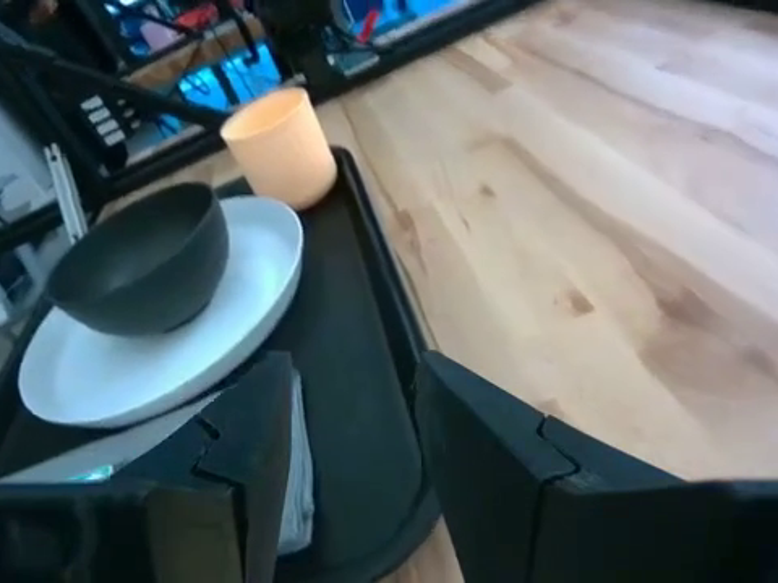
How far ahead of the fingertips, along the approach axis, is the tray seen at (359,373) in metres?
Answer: 0.189 m from the fingertips.
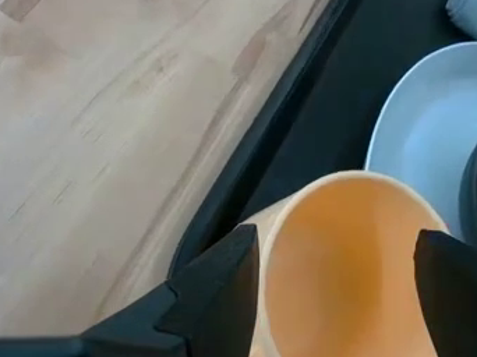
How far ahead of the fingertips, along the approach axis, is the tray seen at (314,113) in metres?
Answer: 0.177 m from the fingertips.
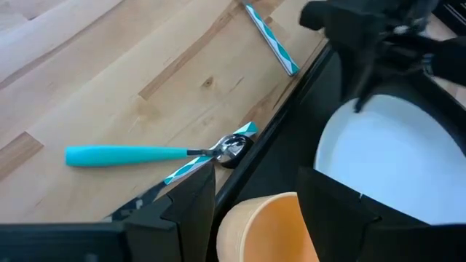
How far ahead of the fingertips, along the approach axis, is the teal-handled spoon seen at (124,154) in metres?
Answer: 0.111 m from the fingertips.
